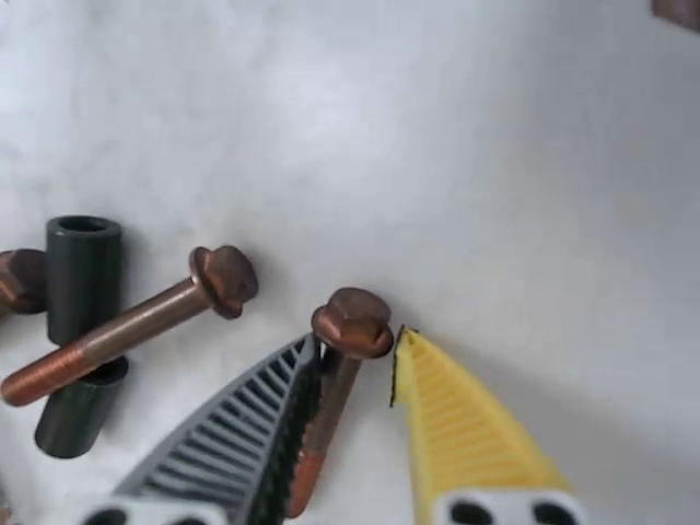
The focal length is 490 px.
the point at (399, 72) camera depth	0.123 m
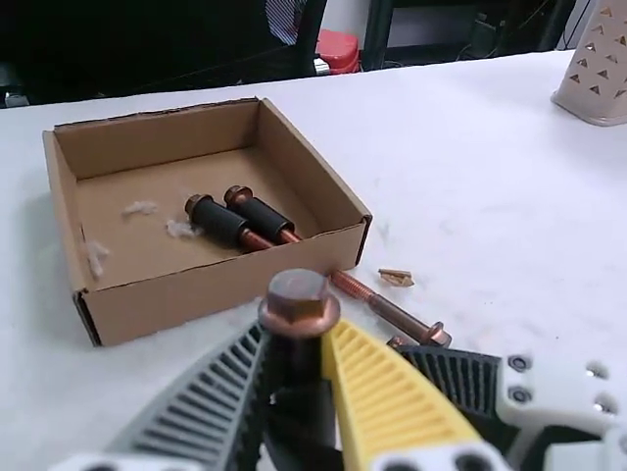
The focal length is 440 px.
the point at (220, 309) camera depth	0.284 m
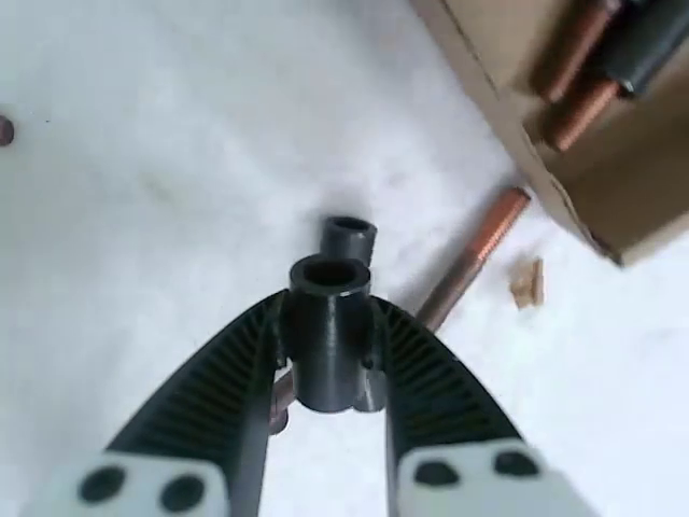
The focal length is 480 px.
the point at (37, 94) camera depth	0.155 m
